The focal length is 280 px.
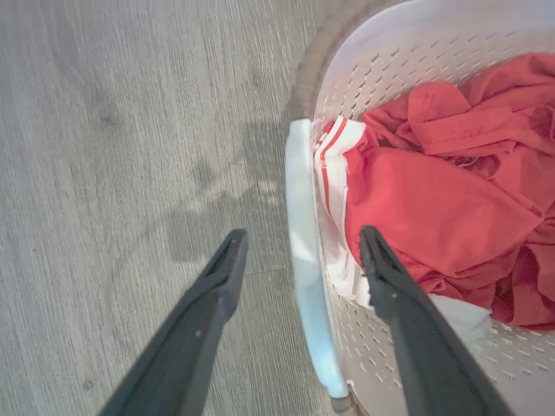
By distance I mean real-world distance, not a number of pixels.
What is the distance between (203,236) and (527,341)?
0.28m

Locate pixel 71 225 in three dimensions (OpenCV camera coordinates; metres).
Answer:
(-0.192, 0.016, 0.285)

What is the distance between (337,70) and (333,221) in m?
0.10

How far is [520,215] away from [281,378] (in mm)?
260

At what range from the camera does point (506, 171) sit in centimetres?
19.4

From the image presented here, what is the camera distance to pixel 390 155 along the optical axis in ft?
0.69

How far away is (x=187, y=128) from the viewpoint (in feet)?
0.90

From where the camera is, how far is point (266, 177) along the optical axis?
0.27m

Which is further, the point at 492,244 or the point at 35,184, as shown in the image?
the point at 35,184

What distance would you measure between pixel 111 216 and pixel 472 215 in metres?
0.32

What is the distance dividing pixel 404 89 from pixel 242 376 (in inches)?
11.72

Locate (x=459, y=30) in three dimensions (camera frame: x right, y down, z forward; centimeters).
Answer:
(10.4, -10.3, 14.6)

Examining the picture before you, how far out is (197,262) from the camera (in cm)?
28.0

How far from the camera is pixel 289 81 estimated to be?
26.8cm

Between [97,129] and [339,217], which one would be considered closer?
[339,217]

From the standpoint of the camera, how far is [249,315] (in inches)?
11.04

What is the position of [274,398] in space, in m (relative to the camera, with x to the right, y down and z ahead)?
(-0.003, 0.189, 0.285)

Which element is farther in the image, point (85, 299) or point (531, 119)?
point (85, 299)

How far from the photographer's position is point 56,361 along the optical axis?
295 mm

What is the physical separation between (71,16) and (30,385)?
362mm

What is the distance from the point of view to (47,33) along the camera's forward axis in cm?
27.7
